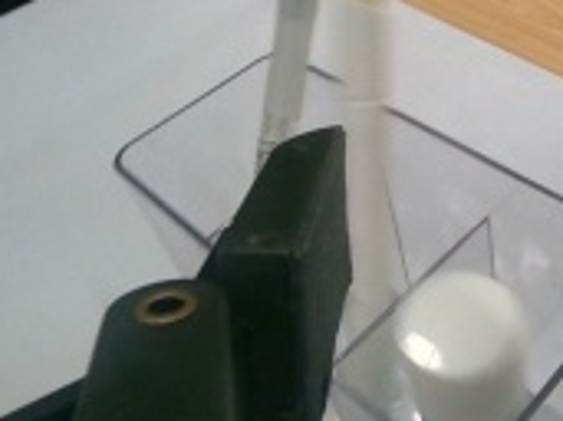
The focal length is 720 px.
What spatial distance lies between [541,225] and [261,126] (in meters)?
0.095

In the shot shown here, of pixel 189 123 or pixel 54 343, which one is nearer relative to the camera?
pixel 189 123

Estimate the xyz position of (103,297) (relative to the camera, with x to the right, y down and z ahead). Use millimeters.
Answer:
(-69, 34, 314)

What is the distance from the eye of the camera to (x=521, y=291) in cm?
19.4

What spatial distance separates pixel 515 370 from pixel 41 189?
0.936 ft

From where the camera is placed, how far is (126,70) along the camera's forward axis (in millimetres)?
428

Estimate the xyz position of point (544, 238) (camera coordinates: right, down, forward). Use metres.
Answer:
(0.065, 0.007, 0.169)

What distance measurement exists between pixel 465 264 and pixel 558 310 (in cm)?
2.9

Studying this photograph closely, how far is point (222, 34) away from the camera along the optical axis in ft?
1.415

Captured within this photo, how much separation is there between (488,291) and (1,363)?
219 mm

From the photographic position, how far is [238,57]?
1.349ft

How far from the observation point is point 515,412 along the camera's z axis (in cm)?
14.3

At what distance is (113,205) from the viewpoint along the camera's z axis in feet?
1.152

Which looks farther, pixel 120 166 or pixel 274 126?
pixel 274 126

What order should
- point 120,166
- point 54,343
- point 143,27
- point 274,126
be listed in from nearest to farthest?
point 120,166, point 274,126, point 54,343, point 143,27

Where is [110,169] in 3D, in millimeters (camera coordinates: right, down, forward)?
(-80, -21, 369)

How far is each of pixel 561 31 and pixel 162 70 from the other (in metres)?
0.230

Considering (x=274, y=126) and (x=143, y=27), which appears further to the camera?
(x=143, y=27)

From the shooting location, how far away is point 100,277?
321 mm

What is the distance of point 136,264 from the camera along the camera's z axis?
32.1 cm

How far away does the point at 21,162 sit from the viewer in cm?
39.1

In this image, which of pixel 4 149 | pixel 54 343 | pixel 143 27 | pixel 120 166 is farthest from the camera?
pixel 143 27

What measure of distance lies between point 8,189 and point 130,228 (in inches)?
3.10
